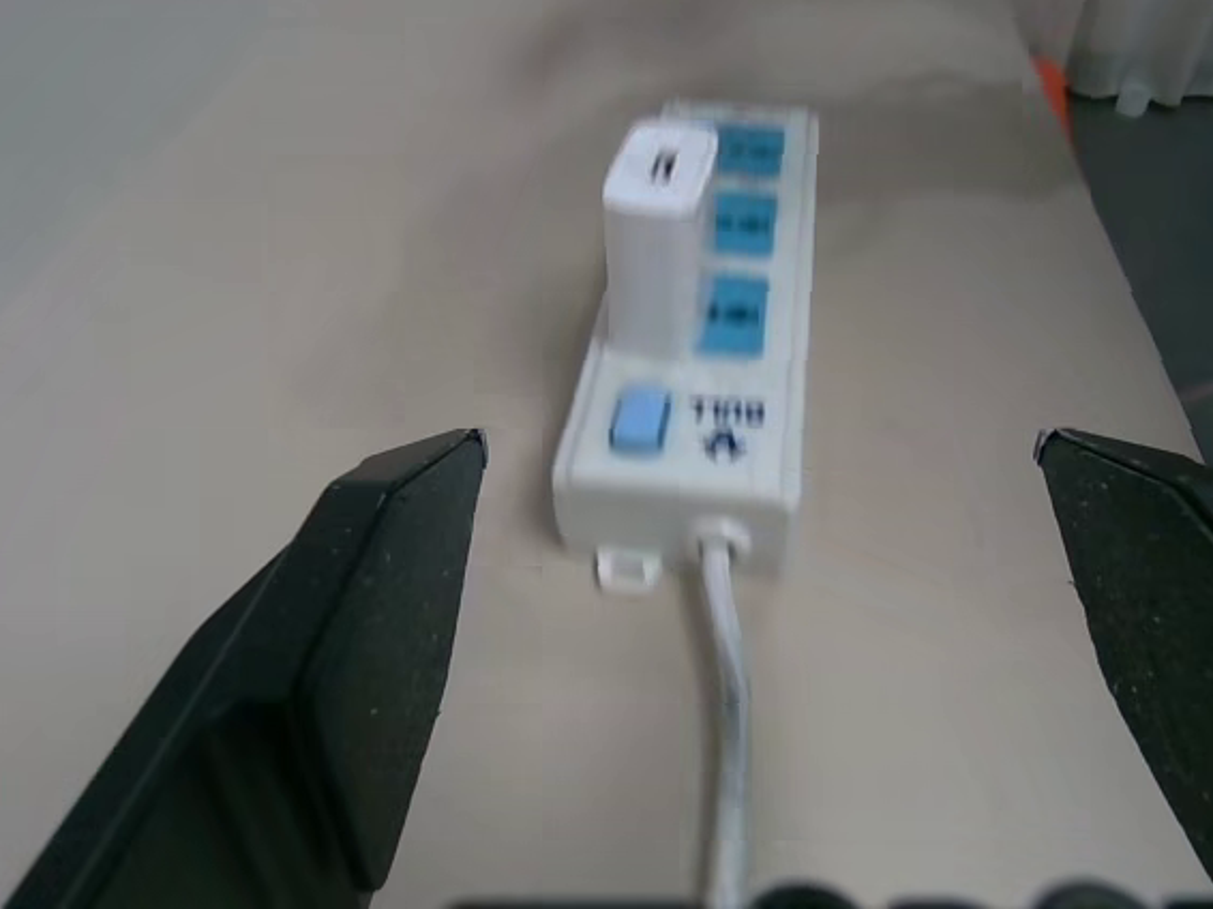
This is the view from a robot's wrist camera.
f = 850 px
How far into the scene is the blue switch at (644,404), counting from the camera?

Approximately 20 centimetres.

